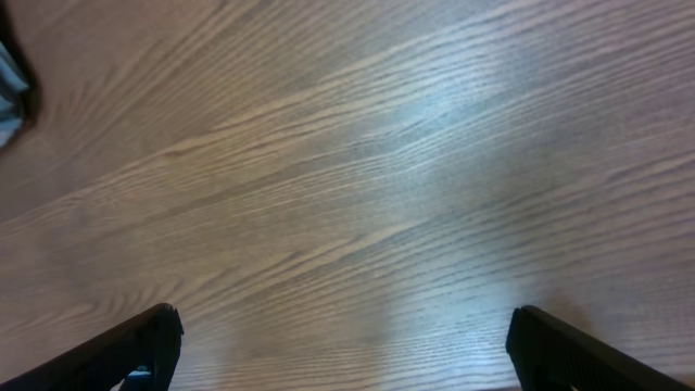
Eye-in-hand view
| the spot at [392, 80] depth from viewpoint | 13 inches |
| the spot at [150, 322] z distance from camera | 3 inches |
| the spot at [659, 288] depth value | 11 inches |
| range to the spot at [91, 212] | 20 inches |
| the spot at [162, 126] camera range | 17 inches |
